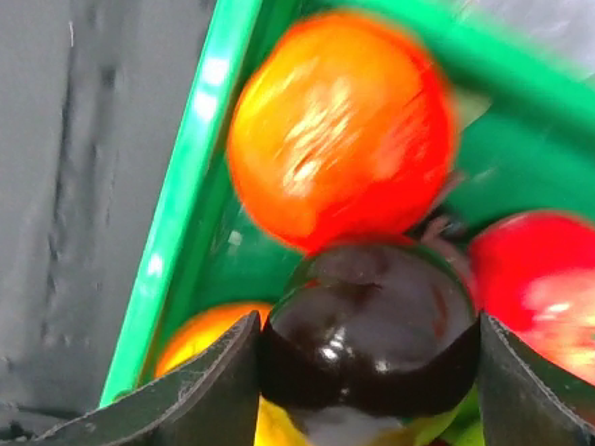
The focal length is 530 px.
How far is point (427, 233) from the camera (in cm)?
19.8
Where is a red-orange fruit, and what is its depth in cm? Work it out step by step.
Position in the image: (340, 121)
Endpoints: (274, 237), (412, 39)
Size in pixels = √((412 − 274)² + (237 − 39)²) = 241 px
Real size ≈ 7.6 cm
Depth = focal length × real size / size in pixels = 530 × 7.6 / 241 = 16.7 cm
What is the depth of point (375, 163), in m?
0.16
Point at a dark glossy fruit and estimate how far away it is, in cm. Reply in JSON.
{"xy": [367, 344], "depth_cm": 12.4}
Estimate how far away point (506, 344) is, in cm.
11.9
